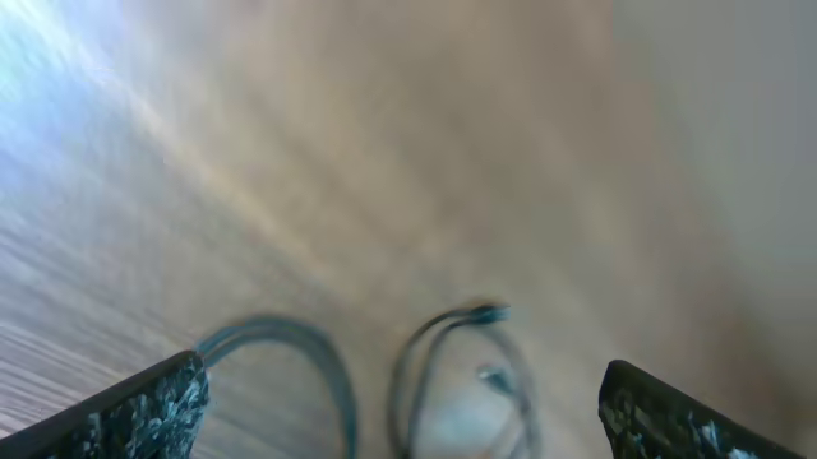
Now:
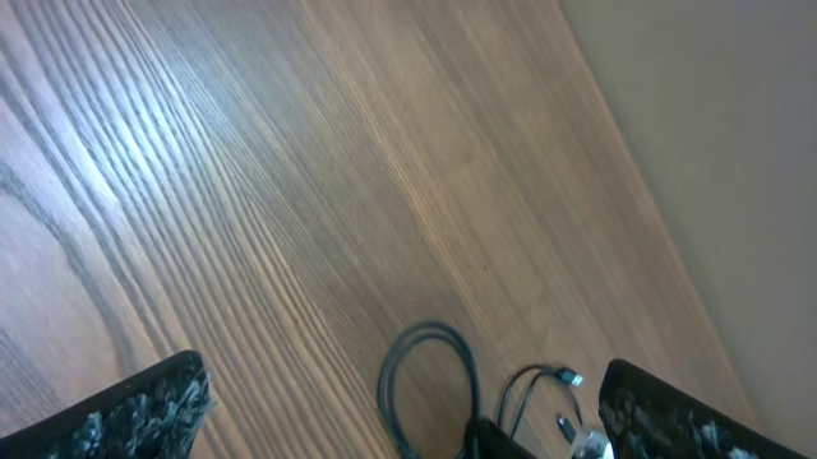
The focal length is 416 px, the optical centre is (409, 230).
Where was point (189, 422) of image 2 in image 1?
on the gripper
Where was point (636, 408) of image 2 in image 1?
on the gripper
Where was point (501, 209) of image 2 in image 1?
[338, 85]
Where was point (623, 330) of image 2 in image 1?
[563, 219]
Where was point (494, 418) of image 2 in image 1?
[381, 410]
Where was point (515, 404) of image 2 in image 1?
[411, 378]
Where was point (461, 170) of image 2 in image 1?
[237, 25]
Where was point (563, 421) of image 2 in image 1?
[487, 374]
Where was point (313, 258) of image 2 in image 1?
out of view
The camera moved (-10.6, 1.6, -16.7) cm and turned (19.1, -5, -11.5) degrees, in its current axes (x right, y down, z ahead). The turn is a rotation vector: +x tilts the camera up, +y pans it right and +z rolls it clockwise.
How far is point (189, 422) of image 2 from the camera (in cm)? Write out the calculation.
Same point in image 1: it moves with the camera, so can't triangulate
Depth: about 8.8 cm
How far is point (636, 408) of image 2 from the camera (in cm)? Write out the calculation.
Same point in image 1: it moves with the camera, so can't triangulate
Depth: about 8.2 cm
